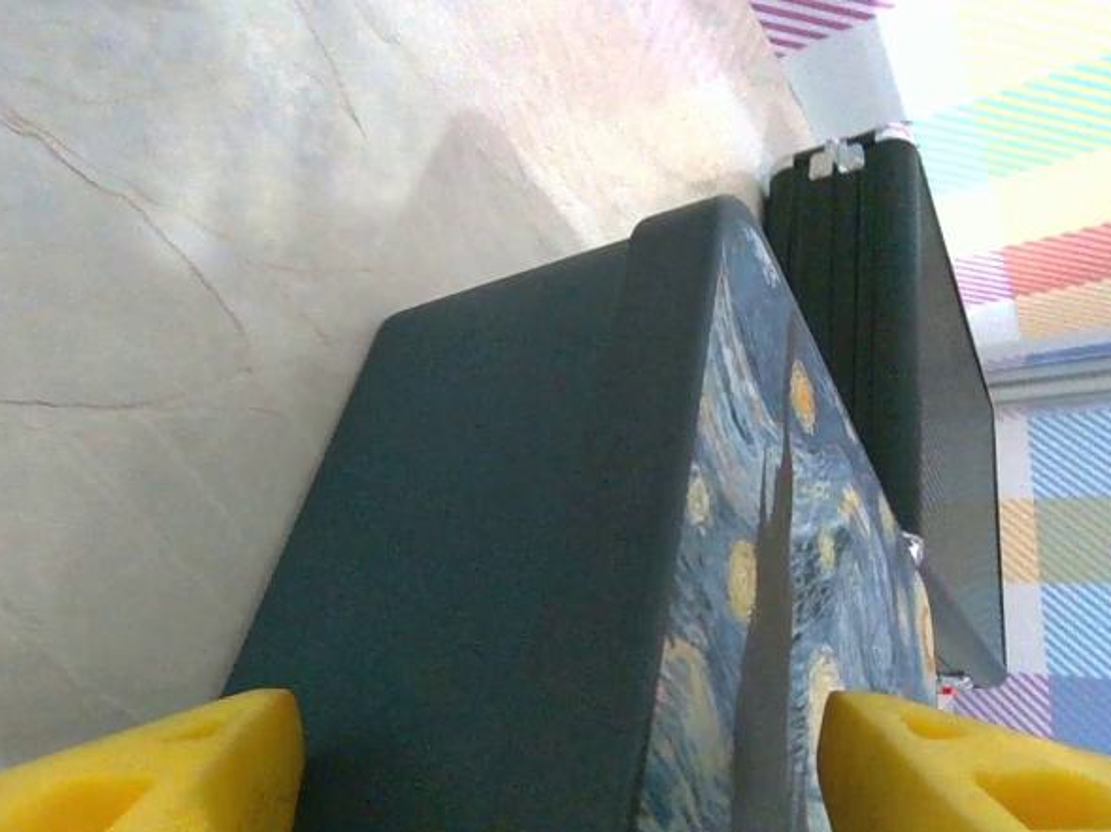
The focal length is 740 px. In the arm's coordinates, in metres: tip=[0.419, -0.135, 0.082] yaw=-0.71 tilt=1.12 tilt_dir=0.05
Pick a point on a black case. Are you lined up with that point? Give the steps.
Black case: at (906, 378)
Spot straight below the gripper: (561, 735)
Error right in the picture ≈ 0.215 m
Error up in the picture ≈ 0.102 m
Picture right, in the arm's axes = (cos(yaw), sin(yaw)) = (cos(-0.71), sin(-0.71)) = (0.758, -0.652)
Picture up, in the arm's axes = (-sin(yaw), cos(yaw)) = (0.652, 0.758)
Move = error right × picture right + error up × picture up = 0.215 × (0.758, -0.652) + 0.102 × (0.652, 0.758) = (0.229, -0.063) m
Goal = tip + move = (0.419, -0.135) + (0.229, -0.063) = (0.648, -0.198) m
Distance to move = √(0.229² + (-0.063)²) = 0.238 m
Lined up (within 0.02 m)? 0.238 ≥ 0.02, so no
